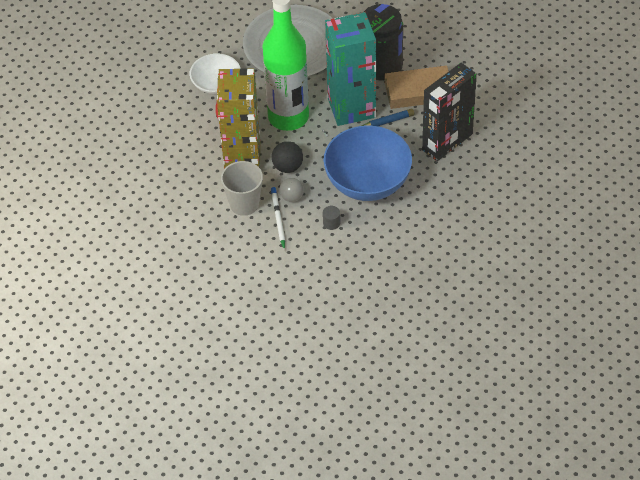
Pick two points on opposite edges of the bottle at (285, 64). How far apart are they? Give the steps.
True size ≈ 7.6 cm
Edge pixels: (264, 66), (306, 63)
Apparent size = √((306 − 264)² + (66 − 63)²) = 42 px
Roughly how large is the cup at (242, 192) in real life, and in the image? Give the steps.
True size ≈ 9.5 cm
Edge pixels: (242, 161), (242, 215)
Apparent size = 215 − 161 = 54 px
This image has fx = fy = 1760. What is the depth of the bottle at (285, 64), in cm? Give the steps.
Distance from the camera = focal length × true size / apparent size = 1760 × 7.6 / 42 = 318.5 cm
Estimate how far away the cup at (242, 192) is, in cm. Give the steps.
Distance from the camera = focal length × true size / apparent size = 1760 × 9.5 / 54 = 309.6 cm
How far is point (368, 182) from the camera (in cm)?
313.2
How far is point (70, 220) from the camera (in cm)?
310.3
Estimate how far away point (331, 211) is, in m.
3.06
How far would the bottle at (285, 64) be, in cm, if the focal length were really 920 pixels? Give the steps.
Distance from the camera = focal length × true size / apparent size = 920 × 7.6 / 42 = 166.5 cm
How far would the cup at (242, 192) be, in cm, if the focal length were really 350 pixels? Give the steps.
Distance from the camera = focal length × true size / apparent size = 350 × 9.5 / 54 = 61.6 cm
